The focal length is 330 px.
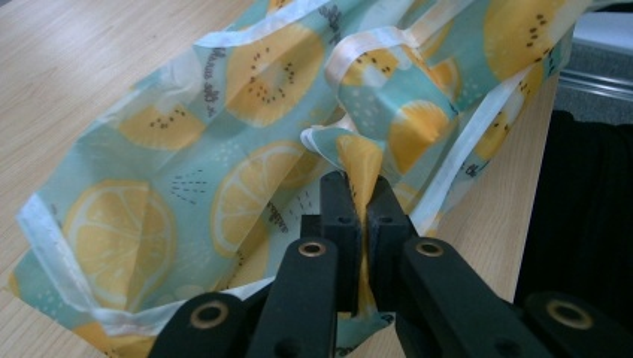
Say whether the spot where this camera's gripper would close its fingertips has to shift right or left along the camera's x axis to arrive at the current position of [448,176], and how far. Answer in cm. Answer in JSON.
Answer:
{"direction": "right", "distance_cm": 3.6}

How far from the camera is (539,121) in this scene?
206 millimetres

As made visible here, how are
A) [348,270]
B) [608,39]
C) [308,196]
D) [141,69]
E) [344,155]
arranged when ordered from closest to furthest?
[348,270] < [344,155] < [308,196] < [141,69] < [608,39]

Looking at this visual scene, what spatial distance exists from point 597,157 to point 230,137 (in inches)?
11.79

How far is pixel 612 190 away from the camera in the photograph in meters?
0.248

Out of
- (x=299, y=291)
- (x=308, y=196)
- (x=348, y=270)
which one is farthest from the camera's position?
(x=308, y=196)

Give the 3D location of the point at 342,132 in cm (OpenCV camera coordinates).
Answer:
(0.8, -1.5, 10.5)

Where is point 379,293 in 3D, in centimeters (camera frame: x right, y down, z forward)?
(1.6, 2.8, 8.0)

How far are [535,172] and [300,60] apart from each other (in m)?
0.151

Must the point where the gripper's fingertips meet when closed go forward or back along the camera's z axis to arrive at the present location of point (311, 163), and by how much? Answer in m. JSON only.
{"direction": "forward", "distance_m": 0.023}

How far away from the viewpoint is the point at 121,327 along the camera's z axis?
9.3 cm

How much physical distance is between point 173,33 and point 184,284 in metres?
0.287

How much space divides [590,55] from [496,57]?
129.5 centimetres

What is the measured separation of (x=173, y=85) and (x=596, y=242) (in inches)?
11.34

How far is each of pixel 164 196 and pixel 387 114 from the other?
8.2 centimetres

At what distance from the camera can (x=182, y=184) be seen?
0.393 feet

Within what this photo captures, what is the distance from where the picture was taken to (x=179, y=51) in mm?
302

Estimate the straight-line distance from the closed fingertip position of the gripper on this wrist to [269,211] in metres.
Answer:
0.042

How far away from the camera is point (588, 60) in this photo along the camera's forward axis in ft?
3.414

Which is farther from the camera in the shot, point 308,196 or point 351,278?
point 308,196

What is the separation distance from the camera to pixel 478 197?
0.183 m

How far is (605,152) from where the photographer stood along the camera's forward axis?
0.266m

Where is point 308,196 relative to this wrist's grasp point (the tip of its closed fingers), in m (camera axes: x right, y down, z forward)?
(-0.013, 0.000, 0.029)

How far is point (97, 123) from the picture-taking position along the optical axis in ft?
0.318

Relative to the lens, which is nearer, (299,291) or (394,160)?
(299,291)

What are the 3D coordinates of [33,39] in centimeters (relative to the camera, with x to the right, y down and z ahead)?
(-30.2, -14.9, 34.3)

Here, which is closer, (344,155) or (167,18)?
(344,155)
